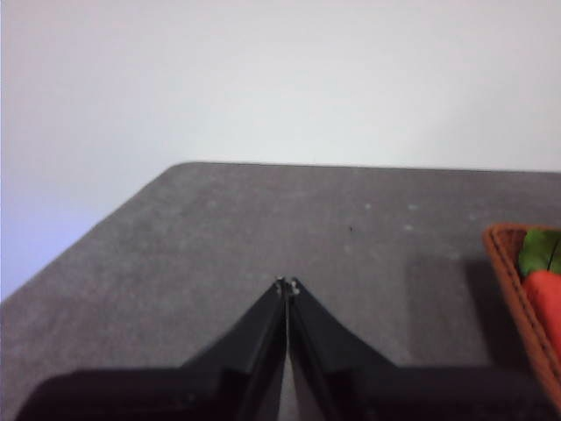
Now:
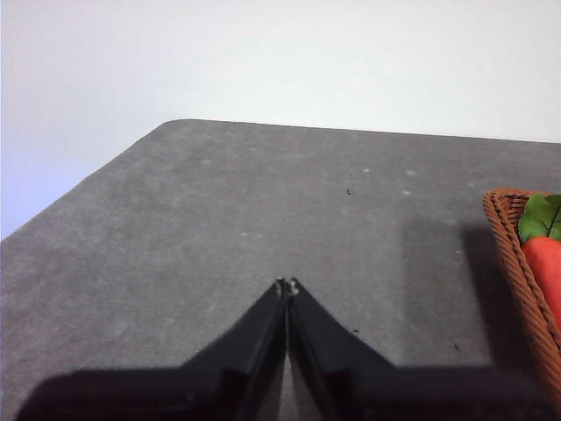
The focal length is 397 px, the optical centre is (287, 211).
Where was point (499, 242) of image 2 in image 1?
[499, 278]
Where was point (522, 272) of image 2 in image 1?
[523, 309]
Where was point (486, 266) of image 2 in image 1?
[490, 300]
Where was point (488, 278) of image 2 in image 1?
[493, 313]
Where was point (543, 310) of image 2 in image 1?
[544, 347]
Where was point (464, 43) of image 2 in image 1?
[456, 81]
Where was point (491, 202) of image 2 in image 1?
[490, 238]
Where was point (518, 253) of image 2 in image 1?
[518, 289]
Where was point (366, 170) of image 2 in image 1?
[368, 206]
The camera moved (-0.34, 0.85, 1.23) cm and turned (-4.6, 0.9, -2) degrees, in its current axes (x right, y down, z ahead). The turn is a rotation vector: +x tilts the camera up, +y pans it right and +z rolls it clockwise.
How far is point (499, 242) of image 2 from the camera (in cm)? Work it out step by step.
In image 1: (499, 278)
Lens distortion: small
Corrected for the turn = (499, 278) rotated by (4.6, -0.9, 2) degrees = (487, 252)
Disparity in x = 487 - 499 = -12 px
Pixels from centre = 487 - 287 = 200 px
Depth = (focal length · move right - pixels from centre · move ahead) / disparity = (397 · (-0.34) - 200 · 1.23) / (-12) = (-134.98 - 246) / (-12) = -380.98 / (-12) = 31.7 cm
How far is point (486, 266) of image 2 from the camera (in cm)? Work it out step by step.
In image 1: (490, 300)
Lens distortion: small
Corrected for the turn = (490, 300) rotated by (4.6, -0.9, 2) degrees = (477, 273)
Disparity in x = 477 - 486 = -9 px, too small to triangulate
Depth by eye ≈ 38.0 cm
